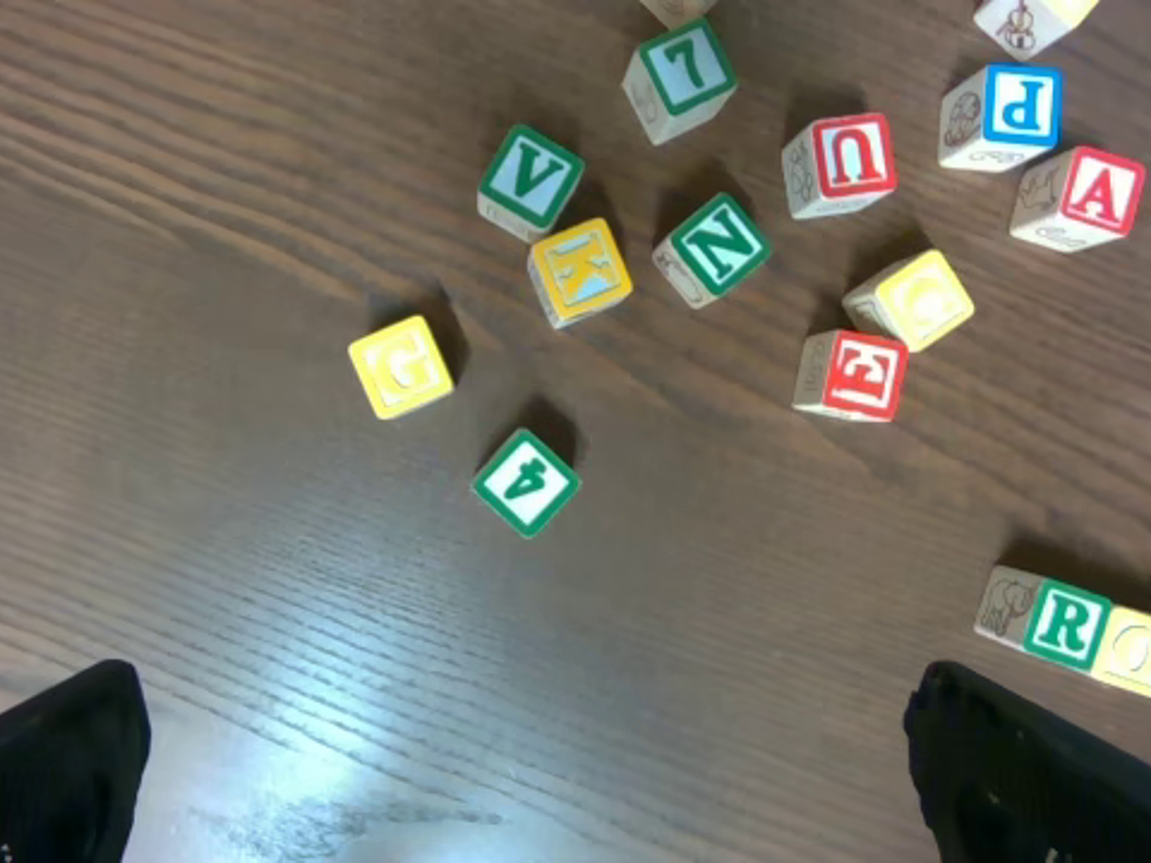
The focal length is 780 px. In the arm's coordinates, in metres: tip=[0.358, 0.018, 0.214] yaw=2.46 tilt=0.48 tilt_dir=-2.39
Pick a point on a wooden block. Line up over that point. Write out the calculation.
Wooden block: at (1077, 200)
Going straight down, the gripper lands at: (480, 523)
Error right in the image ≈ 0.228 m
Error up in the image ≈ 0.127 m
Image right, in the arm's axes = (cos(yaw), sin(yaw)) = (cos(2.46), sin(2.46)) = (-0.777, 0.630)
Image up, in the arm's axes = (-sin(yaw), cos(yaw)) = (-0.630, -0.777)
Move = error right · image right + error up · image up = 0.228 · (-0.777, 0.630) + 0.127 · (-0.630, -0.777) = (-0.257, 0.045) m
Target = tip + move = (0.358, 0.018) + (-0.257, 0.045) = (0.101, 0.063) m
Length of the move = √((-0.257)² + 0.045²) = 0.261 m
Lined up before moving (within 0.02 m)? 0.261 ≥ 0.02, so no
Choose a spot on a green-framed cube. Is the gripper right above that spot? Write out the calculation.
Green-framed cube: at (523, 483)
Going straight down, the gripper lands at: (480, 523)
Error right in the image ≈ 0.015 m
Error up in the image ≈ 0.018 m
Image right, in the arm's axes = (cos(yaw), sin(yaw)) = (cos(2.46), sin(2.46)) = (-0.777, 0.630)
Image up, in the arm's axes = (-sin(yaw), cos(yaw)) = (-0.630, -0.777)
Move = error right · image right + error up · image up = 0.015 · (-0.777, 0.630) + 0.018 · (-0.630, -0.777) = (-0.023, -0.005) m
Target = tip + move = (0.358, 0.018) + (-0.023, -0.005) = (0.335, 0.013) m
Length of the move = √((-0.023)² + (-0.005)²) = 0.024 m
Lined up (within 0.02 m)? 0.024 ≥ 0.02, so no
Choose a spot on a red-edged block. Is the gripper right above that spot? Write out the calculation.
Red-edged block: at (854, 363)
Going straight down, the gripper lands at: (480, 523)
Error right in the image ≈ 0.140 m
Error up in the image ≈ 0.064 m
Image right, in the arm's axes = (cos(yaw), sin(yaw)) = (cos(2.46), sin(2.46)) = (-0.777, 0.630)
Image up, in the arm's axes = (-sin(yaw), cos(yaw)) = (-0.630, -0.777)
Move = error right · image right + error up · image up = 0.140 · (-0.777, 0.630) + 0.064 · (-0.630, -0.777) = (-0.149, 0.038) m
Target = tip + move = (0.358, 0.018) + (-0.149, 0.038) = (0.209, 0.056) m
Length of the move = √((-0.149)² + 0.038²) = 0.154 m
Lined up (within 0.02 m)? 0.154 ≥ 0.02, so no
